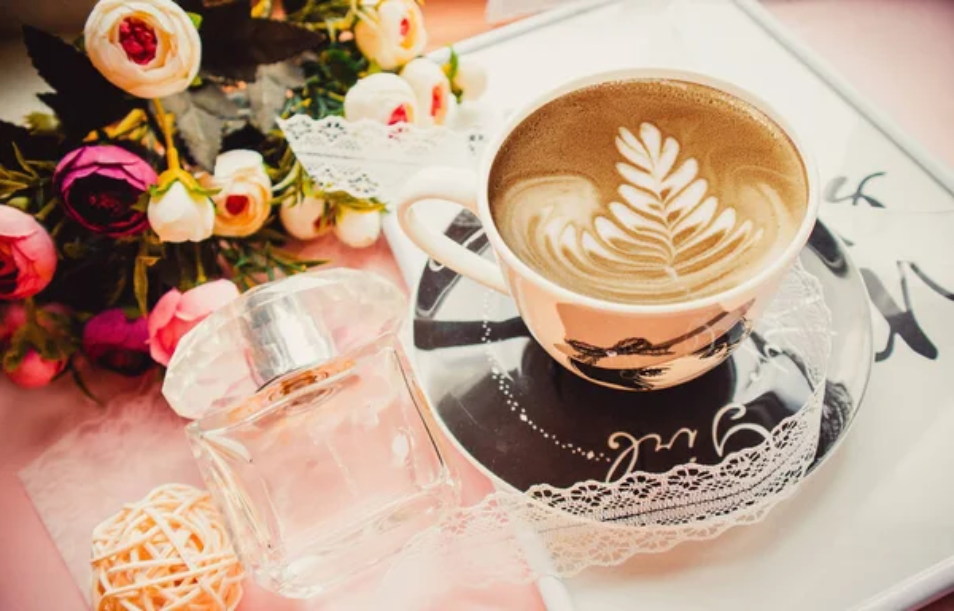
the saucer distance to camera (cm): 38.7
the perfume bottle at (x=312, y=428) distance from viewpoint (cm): 41.8
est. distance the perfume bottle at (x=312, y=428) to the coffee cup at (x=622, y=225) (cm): 12.3
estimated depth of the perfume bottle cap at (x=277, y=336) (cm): 41.2
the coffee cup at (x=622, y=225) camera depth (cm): 37.4
